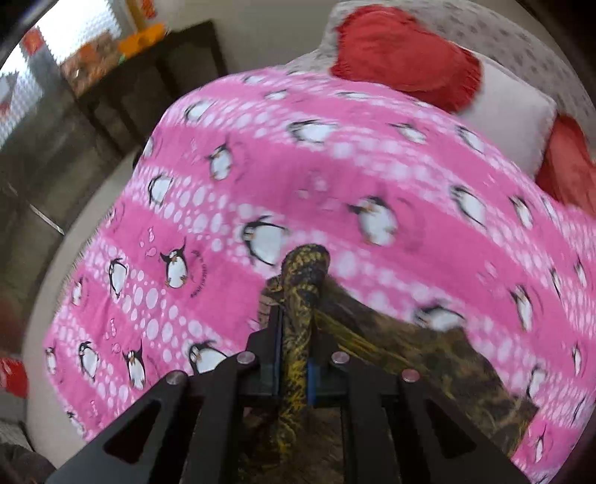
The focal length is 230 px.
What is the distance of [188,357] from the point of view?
21.2 centimetres

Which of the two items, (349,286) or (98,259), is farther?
(98,259)

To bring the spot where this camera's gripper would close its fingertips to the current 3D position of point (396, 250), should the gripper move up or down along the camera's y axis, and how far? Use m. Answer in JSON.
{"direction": "up", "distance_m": 0.039}

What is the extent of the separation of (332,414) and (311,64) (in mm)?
884

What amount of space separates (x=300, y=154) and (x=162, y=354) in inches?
11.22

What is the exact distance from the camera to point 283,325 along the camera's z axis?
0.344 feet

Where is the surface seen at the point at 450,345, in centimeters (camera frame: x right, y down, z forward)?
(14.5, 8.3, 15.6)

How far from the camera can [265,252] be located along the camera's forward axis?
0.23 metres

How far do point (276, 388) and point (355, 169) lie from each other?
0.741 feet

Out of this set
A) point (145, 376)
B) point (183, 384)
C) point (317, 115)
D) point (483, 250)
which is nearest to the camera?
point (183, 384)

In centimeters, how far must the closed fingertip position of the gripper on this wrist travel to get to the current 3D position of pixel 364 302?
9.4

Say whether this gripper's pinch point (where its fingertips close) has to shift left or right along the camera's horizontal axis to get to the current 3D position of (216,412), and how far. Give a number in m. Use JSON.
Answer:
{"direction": "left", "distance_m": 0.022}

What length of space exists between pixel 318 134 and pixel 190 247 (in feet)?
0.67

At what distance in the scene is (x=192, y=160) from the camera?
0.981ft

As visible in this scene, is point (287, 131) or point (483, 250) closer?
point (483, 250)

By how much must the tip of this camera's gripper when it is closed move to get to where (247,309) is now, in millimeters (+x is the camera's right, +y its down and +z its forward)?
(-41, 18, 86)

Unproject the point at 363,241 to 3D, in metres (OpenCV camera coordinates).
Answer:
(0.072, -0.011, 0.213)

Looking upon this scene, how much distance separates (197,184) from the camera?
0.29m

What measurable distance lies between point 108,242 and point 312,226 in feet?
1.11

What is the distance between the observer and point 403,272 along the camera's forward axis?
0.19 m

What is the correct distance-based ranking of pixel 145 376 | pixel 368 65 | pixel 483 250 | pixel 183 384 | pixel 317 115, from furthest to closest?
pixel 368 65, pixel 317 115, pixel 145 376, pixel 483 250, pixel 183 384

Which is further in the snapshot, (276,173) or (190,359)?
(276,173)

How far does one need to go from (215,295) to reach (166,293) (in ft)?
0.25

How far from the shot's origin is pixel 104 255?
29.2 centimetres

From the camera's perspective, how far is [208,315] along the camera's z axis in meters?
0.22

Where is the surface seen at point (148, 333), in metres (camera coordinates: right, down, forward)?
(-0.179, 0.102, 0.237)

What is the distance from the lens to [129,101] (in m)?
1.11
